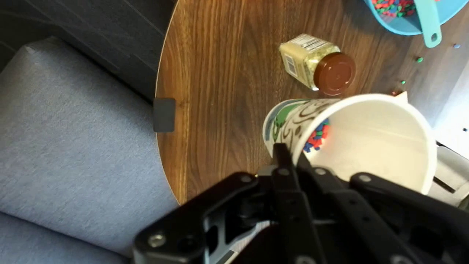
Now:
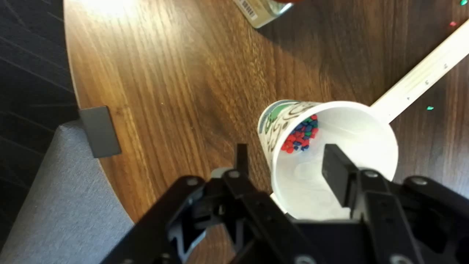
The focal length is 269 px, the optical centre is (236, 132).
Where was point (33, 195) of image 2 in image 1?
out of view
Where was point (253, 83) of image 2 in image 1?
[272, 103]
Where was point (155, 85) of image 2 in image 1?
[211, 92]
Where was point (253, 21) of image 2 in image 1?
[290, 72]
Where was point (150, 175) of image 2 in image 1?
[188, 148]
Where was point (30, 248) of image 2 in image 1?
out of view
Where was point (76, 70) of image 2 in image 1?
[161, 71]
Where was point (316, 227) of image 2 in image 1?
on the gripper
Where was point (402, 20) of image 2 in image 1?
[369, 85]
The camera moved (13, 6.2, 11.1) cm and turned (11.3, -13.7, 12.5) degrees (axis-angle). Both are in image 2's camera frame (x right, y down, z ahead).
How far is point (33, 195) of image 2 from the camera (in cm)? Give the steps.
In image 1: out of view, so can't triangulate
Depth by eye ≈ 93.4 cm
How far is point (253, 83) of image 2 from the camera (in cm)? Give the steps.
In image 1: (272, 103)
Lens distortion: small
With the camera's turn undone = (272, 103) rotated by (-11.3, 13.7, -12.5) degrees = (339, 141)
Shift in x = 339 − 253 = 86 px
Pixels from centre = 339 − 236 = 103 px
Depth = (focal length × move right − pixels from centre × move ahead) / shift = (269 × 13 − 103 × 11.1) / 86 = (3497 − 1143.3) / 86 = 2353.7 / 86 = 27.4 cm
